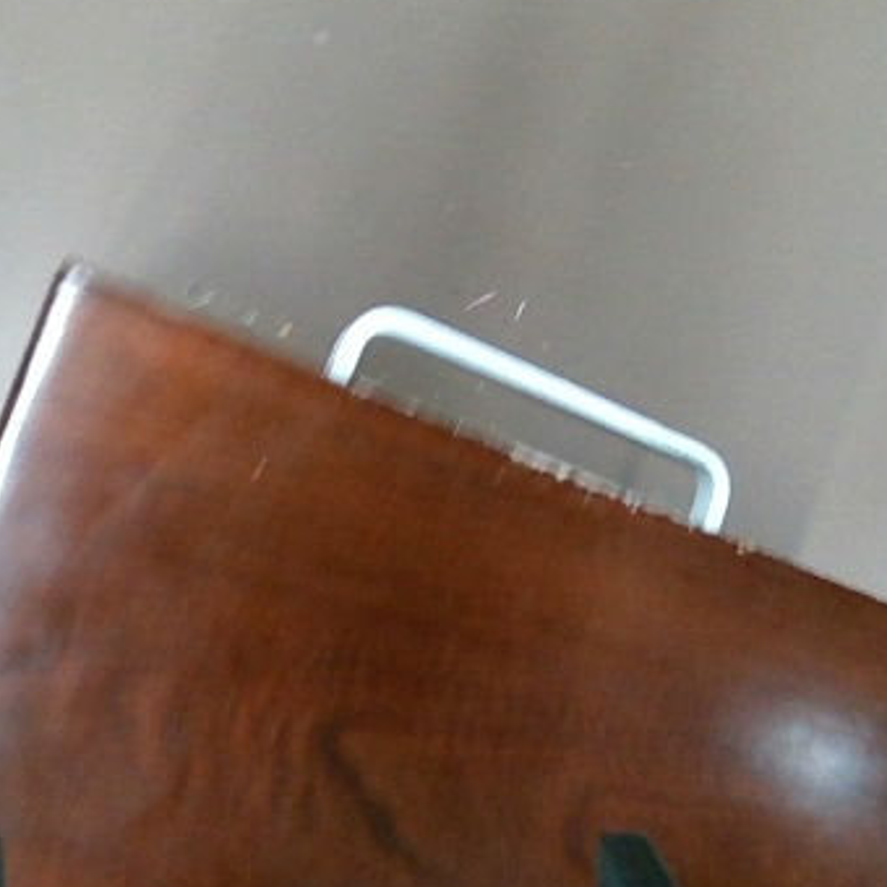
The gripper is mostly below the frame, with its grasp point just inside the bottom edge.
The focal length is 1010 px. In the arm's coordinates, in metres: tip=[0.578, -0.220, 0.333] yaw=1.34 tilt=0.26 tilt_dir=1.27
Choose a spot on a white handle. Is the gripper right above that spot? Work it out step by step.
White handle: at (397, 324)
Going straight down, the gripper lands at: (212, 666)
Gap right in the image ≈ 0.120 m
Gap up in the image ≈ 0.109 m
Image right, in the arm's axes = (cos(yaw), sin(yaw)) = (cos(1.34), sin(1.34)) = (0.229, 0.973)
Image up, in the arm's axes = (-sin(yaw), cos(yaw)) = (-0.973, 0.229)
Move = gap right × image right + gap up × image up = 0.120 × (0.229, 0.973) + 0.109 × (-0.973, 0.229) = (-0.079, 0.142) m
New position = tip + move = (0.578, -0.220) + (-0.079, 0.142) = (0.499, -0.078) m
Distance to move = √((-0.079)² + 0.142²) = 0.162 m
Lined up (within 0.02 m)? 0.162 ≥ 0.02, so no
